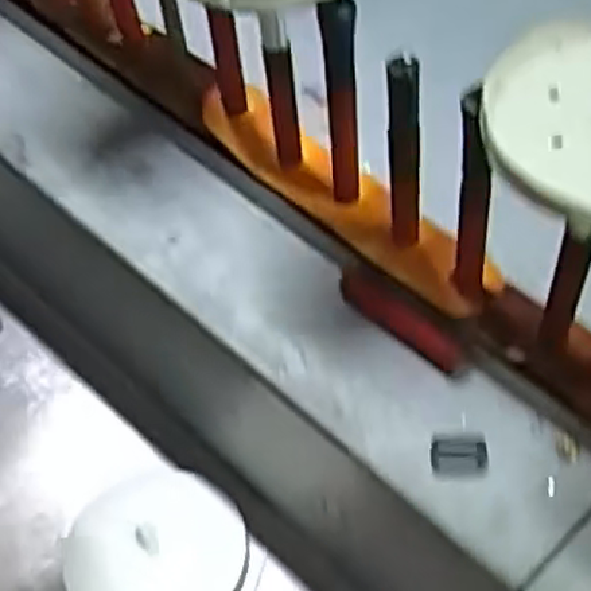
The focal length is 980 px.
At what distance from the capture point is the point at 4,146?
0.698m

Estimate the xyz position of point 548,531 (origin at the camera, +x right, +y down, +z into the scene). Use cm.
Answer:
(13.3, 12.3, 49.6)

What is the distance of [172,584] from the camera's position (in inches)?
26.34

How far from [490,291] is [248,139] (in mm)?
204

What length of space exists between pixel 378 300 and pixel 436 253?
0.045 metres

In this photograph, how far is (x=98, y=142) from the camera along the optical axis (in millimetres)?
695

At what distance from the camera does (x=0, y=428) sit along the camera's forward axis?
0.794 metres

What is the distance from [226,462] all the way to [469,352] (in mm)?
255

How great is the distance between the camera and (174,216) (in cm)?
65.0

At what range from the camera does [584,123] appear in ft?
1.342

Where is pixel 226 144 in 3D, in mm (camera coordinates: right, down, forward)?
(-44, -99, 672)

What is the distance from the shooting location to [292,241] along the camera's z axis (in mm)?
629

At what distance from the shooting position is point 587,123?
0.409 m

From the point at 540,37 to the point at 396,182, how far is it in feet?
0.448

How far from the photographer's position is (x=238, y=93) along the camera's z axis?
668 millimetres

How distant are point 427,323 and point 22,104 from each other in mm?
346

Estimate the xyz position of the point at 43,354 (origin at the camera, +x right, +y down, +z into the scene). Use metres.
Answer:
(-0.201, 0.049, 0.814)

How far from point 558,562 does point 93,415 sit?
0.419 metres
